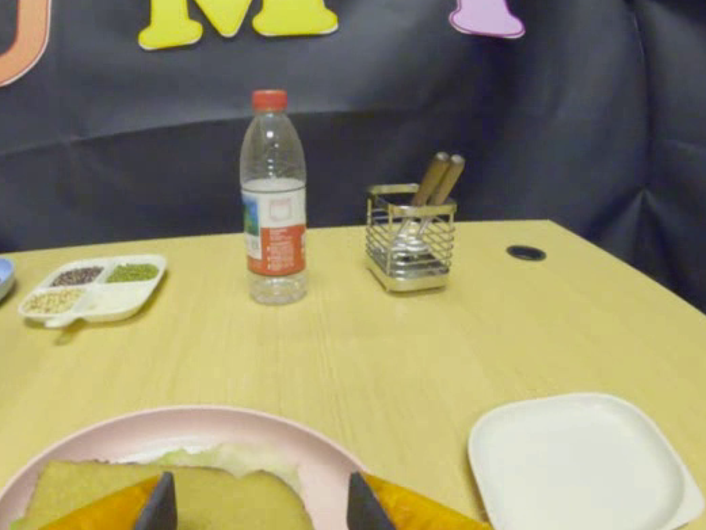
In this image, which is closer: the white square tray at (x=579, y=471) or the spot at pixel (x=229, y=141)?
white square tray at (x=579, y=471)
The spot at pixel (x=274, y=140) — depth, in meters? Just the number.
0.382
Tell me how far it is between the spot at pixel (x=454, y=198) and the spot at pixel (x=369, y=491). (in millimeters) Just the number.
799
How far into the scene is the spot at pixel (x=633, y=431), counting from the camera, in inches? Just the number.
9.3
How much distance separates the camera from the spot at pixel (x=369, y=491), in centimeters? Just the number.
12.4
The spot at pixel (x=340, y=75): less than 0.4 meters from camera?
No
